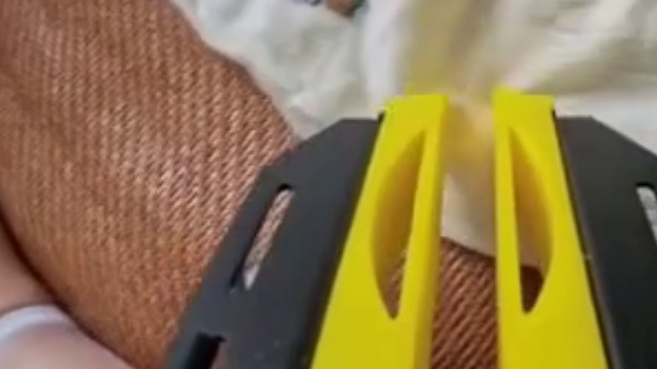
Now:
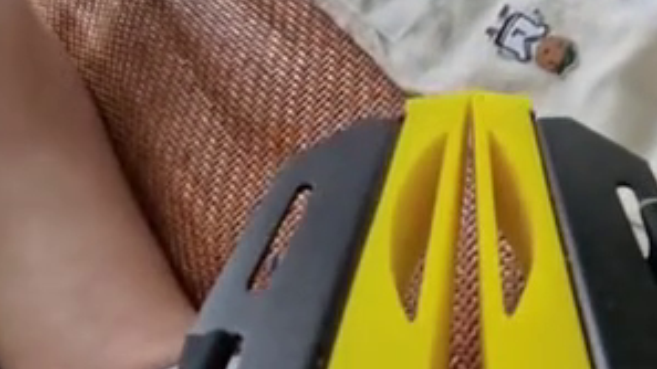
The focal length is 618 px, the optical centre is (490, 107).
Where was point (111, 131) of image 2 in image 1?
out of view
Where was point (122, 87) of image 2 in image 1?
out of view
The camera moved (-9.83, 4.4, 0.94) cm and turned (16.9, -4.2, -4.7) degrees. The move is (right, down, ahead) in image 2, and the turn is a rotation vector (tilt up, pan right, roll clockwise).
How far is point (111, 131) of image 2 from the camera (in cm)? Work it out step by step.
In image 1: out of view, so can't triangulate
Depth ≈ 28.9 cm
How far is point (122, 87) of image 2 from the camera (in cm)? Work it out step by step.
In image 1: out of view, so can't triangulate
Depth ≈ 29.8 cm
